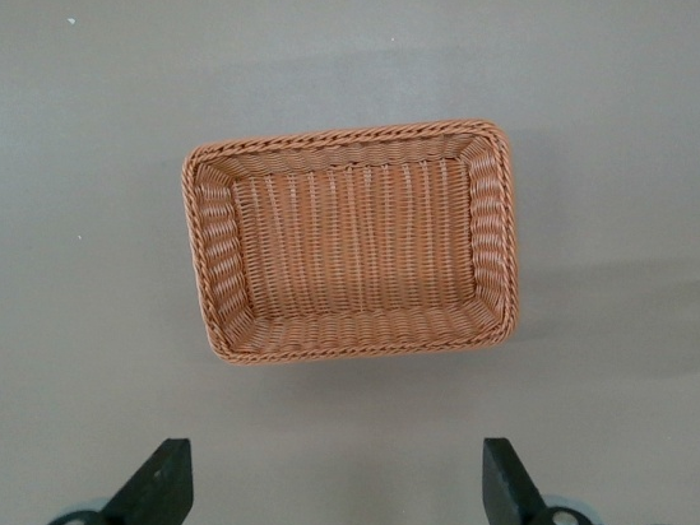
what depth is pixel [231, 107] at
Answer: 56.0 centimetres
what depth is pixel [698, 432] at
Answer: 59.9 centimetres
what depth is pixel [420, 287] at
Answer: 58.7 centimetres
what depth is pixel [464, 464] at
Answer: 62.2 centimetres
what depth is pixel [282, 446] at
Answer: 63.3 centimetres
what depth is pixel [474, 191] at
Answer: 55.9 centimetres
